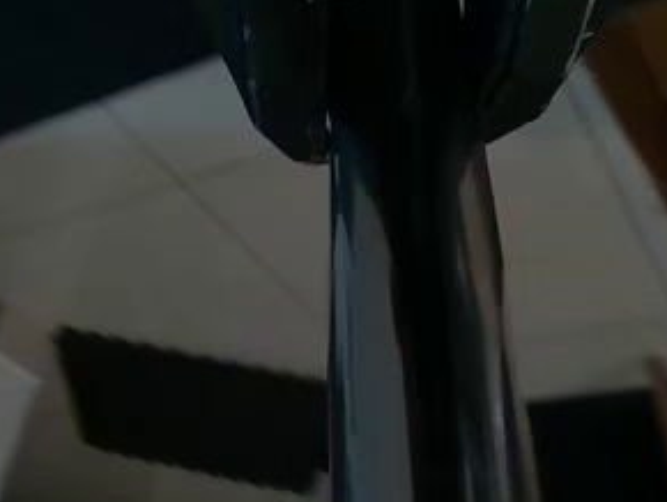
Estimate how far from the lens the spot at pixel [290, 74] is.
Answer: 8.9cm
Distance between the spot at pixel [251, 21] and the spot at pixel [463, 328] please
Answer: 3.3cm
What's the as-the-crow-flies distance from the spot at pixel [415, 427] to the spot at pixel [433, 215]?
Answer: 1.9cm
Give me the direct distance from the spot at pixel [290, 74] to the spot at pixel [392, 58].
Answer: 1.0cm
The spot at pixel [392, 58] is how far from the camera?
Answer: 8.5cm
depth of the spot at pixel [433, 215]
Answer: 8.2cm
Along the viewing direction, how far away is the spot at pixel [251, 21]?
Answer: 8.3cm
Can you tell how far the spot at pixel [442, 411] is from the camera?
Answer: 7.6cm
